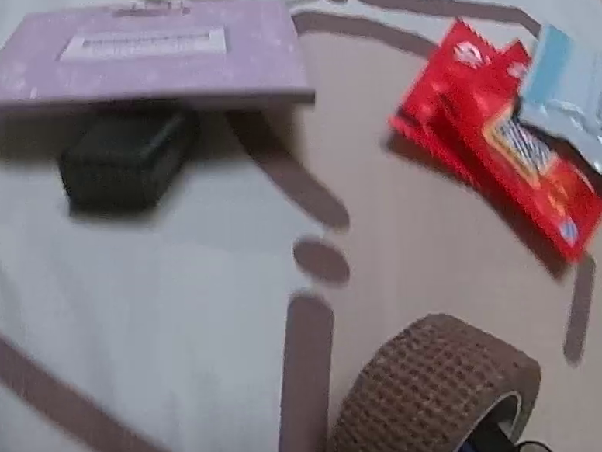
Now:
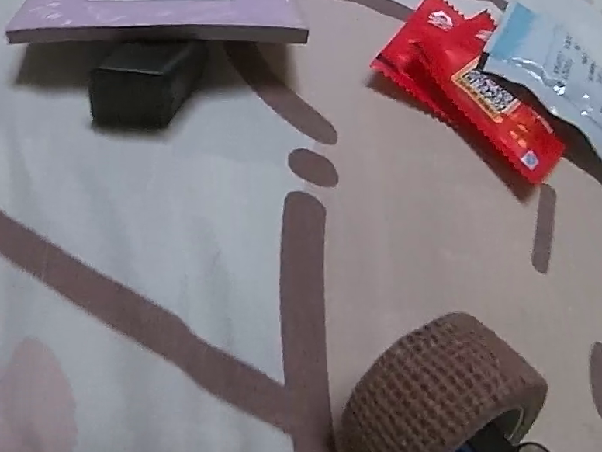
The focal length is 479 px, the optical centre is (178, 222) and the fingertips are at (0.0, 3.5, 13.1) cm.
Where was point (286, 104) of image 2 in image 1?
[291, 178]
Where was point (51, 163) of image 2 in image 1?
[25, 256]
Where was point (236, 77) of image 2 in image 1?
[233, 143]
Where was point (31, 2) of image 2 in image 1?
out of view
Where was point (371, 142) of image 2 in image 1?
[389, 223]
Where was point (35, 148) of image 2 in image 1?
[7, 238]
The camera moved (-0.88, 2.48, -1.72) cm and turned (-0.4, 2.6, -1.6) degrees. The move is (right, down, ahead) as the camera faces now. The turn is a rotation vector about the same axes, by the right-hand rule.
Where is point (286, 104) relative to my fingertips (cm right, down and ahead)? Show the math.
Same point in image 1: (291, 178)
Lens distortion: small
Without the rotation = (291, 178) rotated by (0.4, -2.6, 1.6) degrees = (270, 178)
Disparity in y = 178 - 104 = 74 px
Pixels from centre = 178 - 222 = -44 px
Depth = (focal length · move down - pixels from centre · move ahead) / disparity = (479 · 2.48 - (-44) · (-1.72)) / 74 = (1187.92 - 75.68) / 74 = 1112.24 / 74 = 15.0 cm
Right of the camera ≈ 3.5 cm
Down from the camera ≈ -3.9 cm
Offset = (right, down, depth) - fingertips = (3.5, -3.9, 15.0) - (0.0, 3.5, 13.1) = (3.5, -7.4, 1.9) cm
Between the fingers? no
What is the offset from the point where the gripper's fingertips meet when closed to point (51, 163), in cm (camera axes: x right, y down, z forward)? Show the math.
Same point in image 1: (25, 256)
Lens distortion: small
Without the rotation = (25, 256) rotated by (0.4, -2.6, 1.6) degrees = (0, 248)
Disparity in y = 248 - 163 = 85 px
Pixels from centre = 248 - 222 = 26 px
Depth = (focal length · move down - pixels from centre · move ahead) / disparity = (479 · 2.48 - 26 · (-1.72)) / 85 = (1187.92 - (-44.72)) / 85 = 1232.64 / 85 = 14.5 cm
Right of the camera ≈ -4.0 cm
Down from the camera ≈ -1.8 cm
Offset = (right, down, depth) - fingertips = (-4.0, -1.8, 14.5) - (0.0, 3.5, 13.1) = (-4.0, -5.3, 1.4) cm
Between the fingers? no
